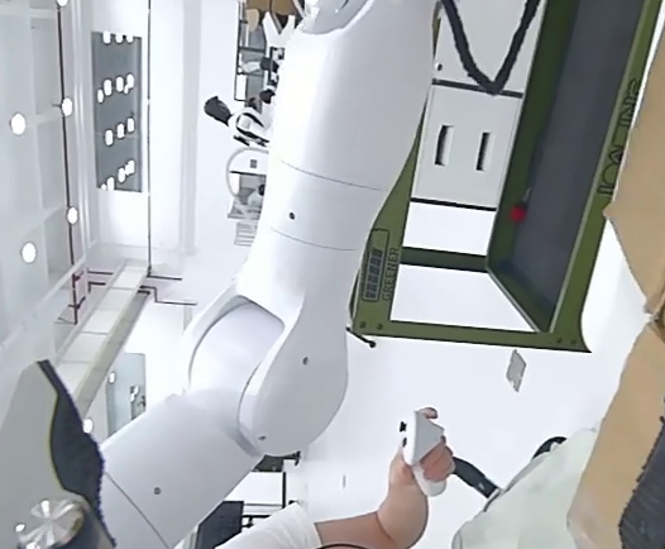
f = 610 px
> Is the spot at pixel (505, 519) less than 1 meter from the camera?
Yes
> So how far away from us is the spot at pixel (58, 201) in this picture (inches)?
Looks like 270 inches.
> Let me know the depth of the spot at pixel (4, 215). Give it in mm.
6021 millimeters, roughly.
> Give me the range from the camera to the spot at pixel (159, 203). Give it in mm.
Estimated at 6826 millimeters.
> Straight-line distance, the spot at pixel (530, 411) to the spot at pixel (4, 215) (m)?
Best guess: 5.69 meters.
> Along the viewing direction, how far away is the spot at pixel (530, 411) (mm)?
Maybe 1863 millimeters.
